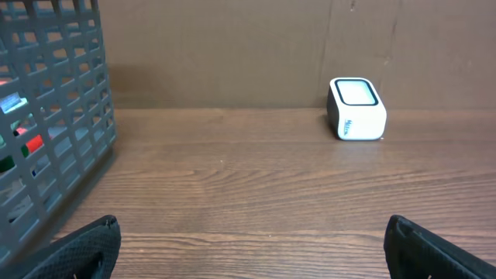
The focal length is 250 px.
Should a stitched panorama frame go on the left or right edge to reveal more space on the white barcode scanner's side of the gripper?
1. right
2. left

1. right

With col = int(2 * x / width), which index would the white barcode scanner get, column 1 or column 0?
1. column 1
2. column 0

1. column 1

